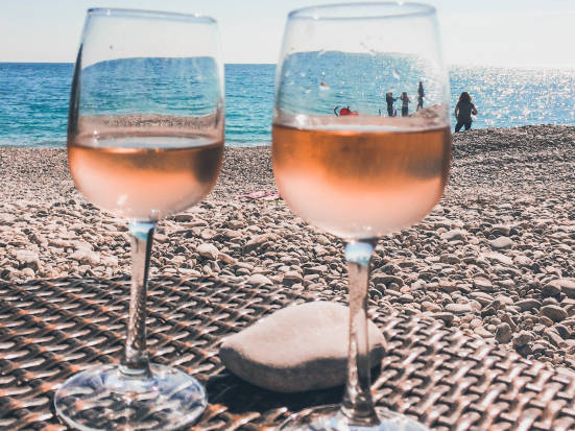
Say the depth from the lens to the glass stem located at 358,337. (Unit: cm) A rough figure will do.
roughly 44 cm
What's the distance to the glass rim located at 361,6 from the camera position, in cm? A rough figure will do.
roughly 42 cm
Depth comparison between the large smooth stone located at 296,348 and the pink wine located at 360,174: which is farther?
the large smooth stone
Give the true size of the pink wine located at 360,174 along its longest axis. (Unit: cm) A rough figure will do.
roughly 8 cm
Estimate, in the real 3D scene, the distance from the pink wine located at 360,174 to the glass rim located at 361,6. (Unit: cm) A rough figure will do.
roughly 7 cm
